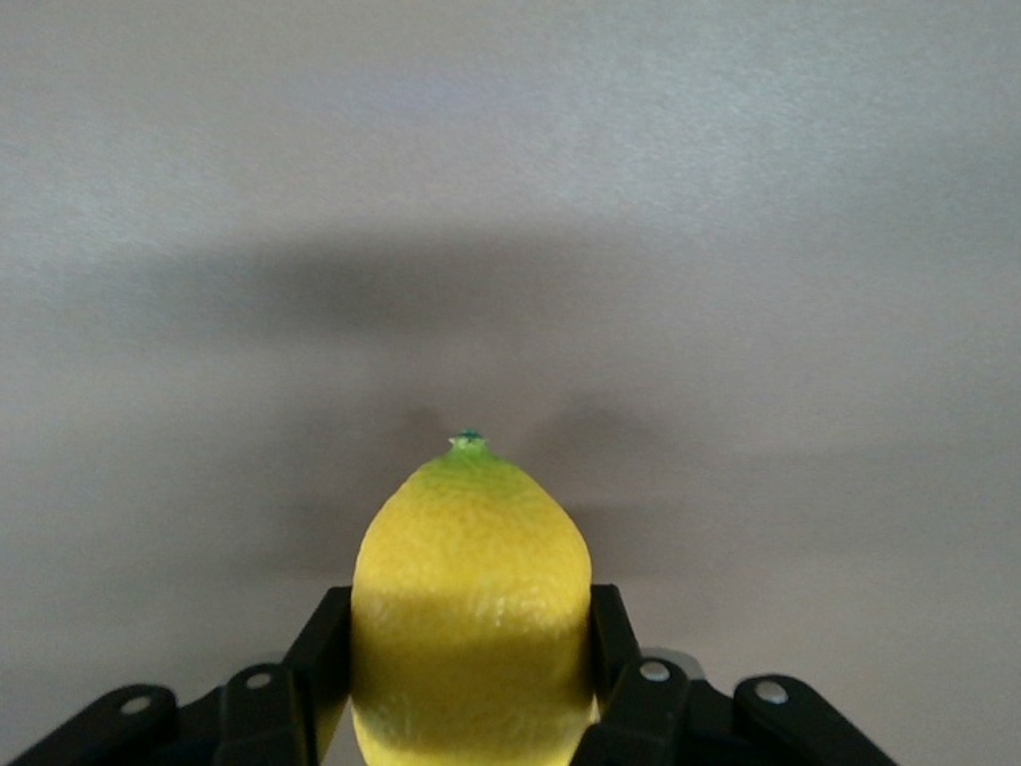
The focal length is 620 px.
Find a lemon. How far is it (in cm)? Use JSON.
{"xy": [473, 570], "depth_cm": 12.7}
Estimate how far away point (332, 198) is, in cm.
17.0
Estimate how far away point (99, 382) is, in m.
0.190
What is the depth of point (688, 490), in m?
0.191
